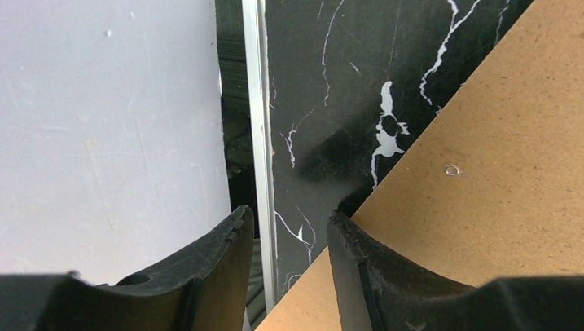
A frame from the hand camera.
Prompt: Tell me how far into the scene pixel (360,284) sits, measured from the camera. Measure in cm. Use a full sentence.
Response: From the lens, pixel (360,284) is about 8.0 centimeters away.

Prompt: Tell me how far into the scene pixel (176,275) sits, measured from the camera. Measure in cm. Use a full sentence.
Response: From the lens, pixel (176,275) is about 7.6 centimeters away.

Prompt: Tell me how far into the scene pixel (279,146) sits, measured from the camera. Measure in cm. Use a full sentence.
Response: From the lens, pixel (279,146) is about 15.0 centimeters away.

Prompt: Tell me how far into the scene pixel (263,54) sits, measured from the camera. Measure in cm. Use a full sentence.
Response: From the lens, pixel (263,54) is about 13.4 centimeters away.

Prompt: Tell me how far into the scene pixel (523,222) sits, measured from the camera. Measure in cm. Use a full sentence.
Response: From the lens, pixel (523,222) is about 9.9 centimeters away.

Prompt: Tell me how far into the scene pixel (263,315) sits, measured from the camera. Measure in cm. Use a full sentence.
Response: From the lens, pixel (263,315) is about 22.5 centimeters away.

